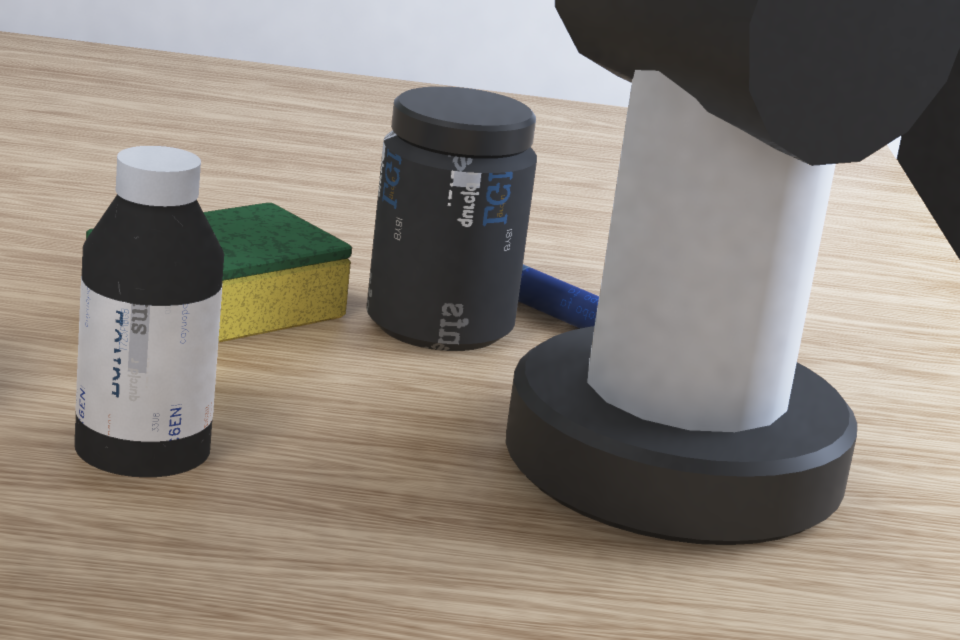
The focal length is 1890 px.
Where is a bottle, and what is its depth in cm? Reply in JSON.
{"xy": [149, 321], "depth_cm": 68.0}
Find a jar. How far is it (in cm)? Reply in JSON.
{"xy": [452, 218], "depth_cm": 82.0}
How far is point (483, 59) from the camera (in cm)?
127.1
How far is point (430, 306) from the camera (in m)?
0.836
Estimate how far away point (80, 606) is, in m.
0.616
